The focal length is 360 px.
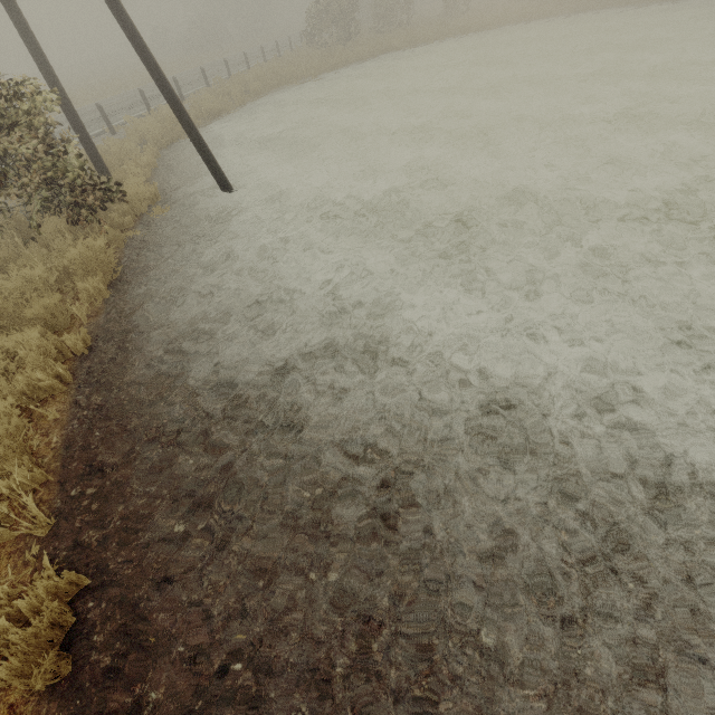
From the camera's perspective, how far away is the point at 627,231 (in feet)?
18.5

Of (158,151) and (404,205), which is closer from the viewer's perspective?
(404,205)

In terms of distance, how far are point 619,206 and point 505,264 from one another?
9.17 feet

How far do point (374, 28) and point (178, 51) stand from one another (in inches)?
1234

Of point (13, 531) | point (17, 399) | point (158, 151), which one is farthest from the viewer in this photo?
point (158, 151)

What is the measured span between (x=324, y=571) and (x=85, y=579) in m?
1.86

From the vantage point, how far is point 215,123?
1457cm

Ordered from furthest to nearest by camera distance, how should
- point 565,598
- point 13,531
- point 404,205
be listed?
point 404,205, point 13,531, point 565,598

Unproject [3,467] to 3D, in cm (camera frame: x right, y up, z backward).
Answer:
(-349, -109, -353)

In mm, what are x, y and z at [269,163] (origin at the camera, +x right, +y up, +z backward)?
(-2470, 5460, -10070)

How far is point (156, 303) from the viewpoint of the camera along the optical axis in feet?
18.4

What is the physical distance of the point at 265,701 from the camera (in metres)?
2.23

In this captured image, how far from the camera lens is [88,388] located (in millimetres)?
4410

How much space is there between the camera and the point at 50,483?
3508 mm

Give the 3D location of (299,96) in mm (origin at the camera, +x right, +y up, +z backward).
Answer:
(-2655, 12040, -16500)

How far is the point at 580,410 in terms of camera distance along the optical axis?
346 centimetres

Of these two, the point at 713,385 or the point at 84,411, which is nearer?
the point at 713,385

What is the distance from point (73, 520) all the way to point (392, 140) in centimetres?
1117

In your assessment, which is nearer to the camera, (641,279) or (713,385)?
(713,385)

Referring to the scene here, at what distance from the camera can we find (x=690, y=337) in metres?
3.97

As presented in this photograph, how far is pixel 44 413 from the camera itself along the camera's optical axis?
4180 millimetres

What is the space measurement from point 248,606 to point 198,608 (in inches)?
14.9
